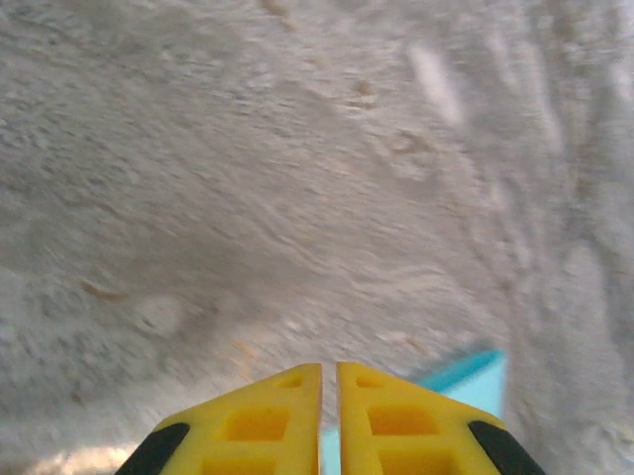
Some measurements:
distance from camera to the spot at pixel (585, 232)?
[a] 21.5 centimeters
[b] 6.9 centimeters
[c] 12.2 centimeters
a
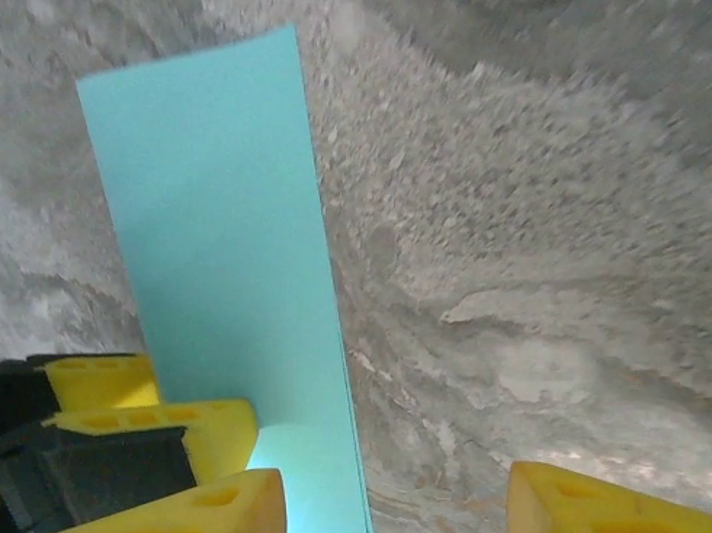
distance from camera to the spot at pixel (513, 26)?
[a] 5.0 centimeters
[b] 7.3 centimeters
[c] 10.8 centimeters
c
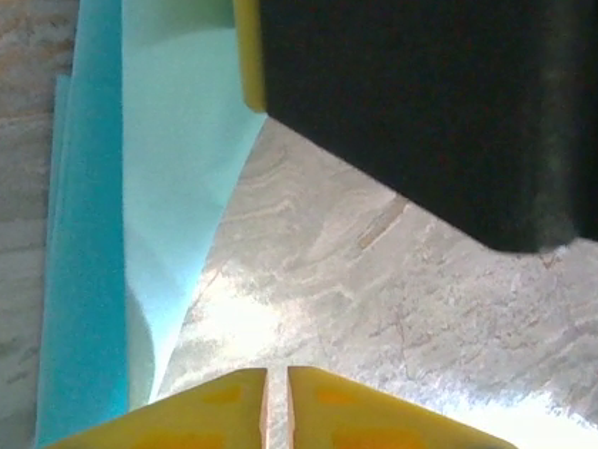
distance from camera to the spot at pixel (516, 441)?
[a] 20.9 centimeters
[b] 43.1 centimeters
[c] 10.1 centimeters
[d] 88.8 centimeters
a
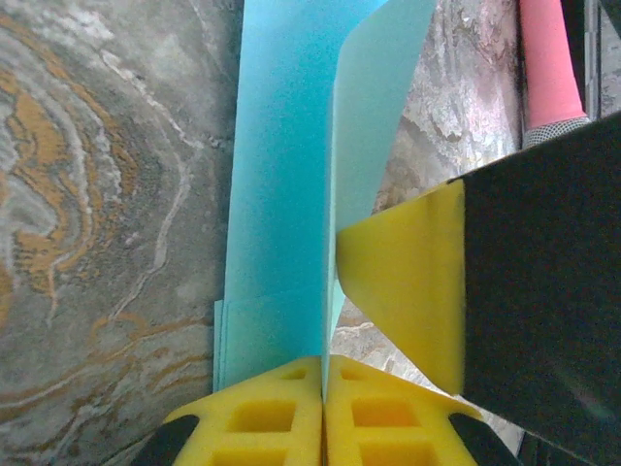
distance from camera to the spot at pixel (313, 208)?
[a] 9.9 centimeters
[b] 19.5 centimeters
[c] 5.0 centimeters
a
